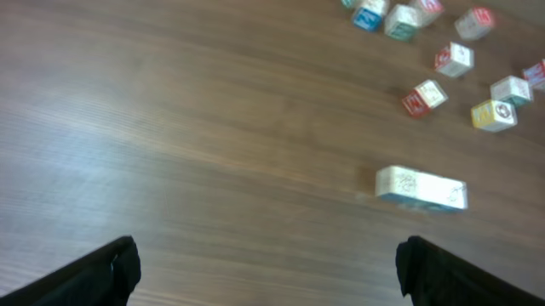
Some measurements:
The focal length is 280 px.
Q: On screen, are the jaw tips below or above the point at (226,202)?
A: In the picture, the jaw tips are below the point at (226,202).
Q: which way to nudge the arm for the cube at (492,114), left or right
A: Should be right.
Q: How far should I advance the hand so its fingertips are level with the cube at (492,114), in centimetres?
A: 27.3 cm.
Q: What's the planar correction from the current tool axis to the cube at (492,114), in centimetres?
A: Go 28.7 cm to the right and 3.8 cm down.
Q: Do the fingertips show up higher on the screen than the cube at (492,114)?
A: No.
